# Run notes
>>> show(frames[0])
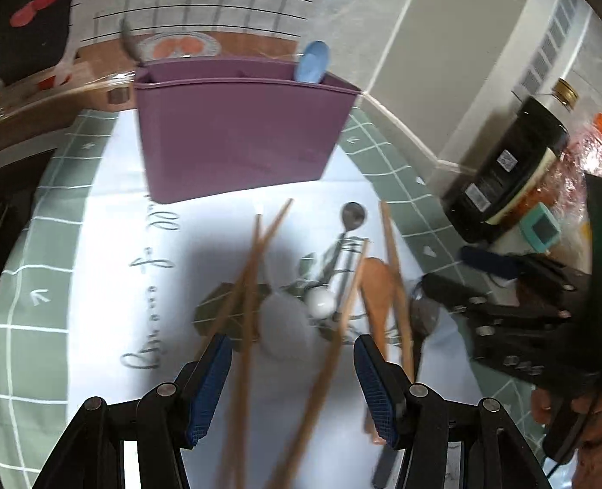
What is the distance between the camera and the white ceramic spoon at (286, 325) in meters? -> The range from the camera to the white ceramic spoon at (286, 325) is 0.167 meters.
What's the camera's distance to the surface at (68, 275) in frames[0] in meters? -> The estimated depth of the surface at (68, 275) in frames[0] from the camera is 0.132 meters.
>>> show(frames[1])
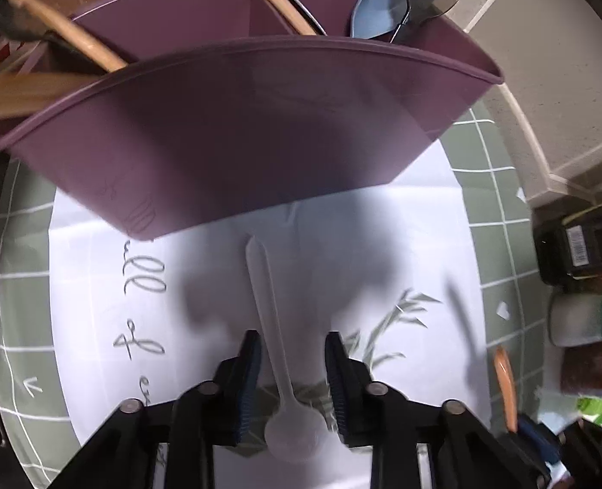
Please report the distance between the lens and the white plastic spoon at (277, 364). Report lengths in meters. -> Relative to the camera, the white plastic spoon at (277, 364) sits at a depth of 0.130 meters.
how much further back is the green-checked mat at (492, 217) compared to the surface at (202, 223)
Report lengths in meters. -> Relative to the surface at (202, 223), the green-checked mat at (492, 217) is further back by 0.044 meters.
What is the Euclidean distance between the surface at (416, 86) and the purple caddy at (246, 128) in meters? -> The segment joining the surface at (416, 86) and the purple caddy at (246, 128) has a length of 0.060 meters.
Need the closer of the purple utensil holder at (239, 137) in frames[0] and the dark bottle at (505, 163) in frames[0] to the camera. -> Between the purple utensil holder at (239, 137) in frames[0] and the dark bottle at (505, 163) in frames[0], the one closer to the camera is the purple utensil holder.
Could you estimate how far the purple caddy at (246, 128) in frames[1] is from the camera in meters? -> Along the camera's viewing axis, the purple caddy at (246, 128) in frames[1] is 0.075 meters out.
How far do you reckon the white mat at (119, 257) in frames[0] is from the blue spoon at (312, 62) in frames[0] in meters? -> The Euclidean distance from the white mat at (119, 257) in frames[0] to the blue spoon at (312, 62) in frames[0] measures 0.250 meters.
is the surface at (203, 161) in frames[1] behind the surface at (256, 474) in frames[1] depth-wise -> no
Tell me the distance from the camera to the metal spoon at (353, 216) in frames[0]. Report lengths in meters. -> The metal spoon at (353, 216) in frames[0] appears at a camera distance of 0.257 meters.
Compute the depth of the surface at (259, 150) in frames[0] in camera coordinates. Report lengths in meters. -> Seen from the camera, the surface at (259, 150) in frames[0] lies at a depth of 0.210 meters.
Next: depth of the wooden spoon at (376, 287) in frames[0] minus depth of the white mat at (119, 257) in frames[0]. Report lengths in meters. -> The wooden spoon at (376, 287) in frames[0] sits deeper in the scene than the white mat at (119, 257) in frames[0], by 0.047 meters.
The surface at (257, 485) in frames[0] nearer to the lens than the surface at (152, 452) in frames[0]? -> no
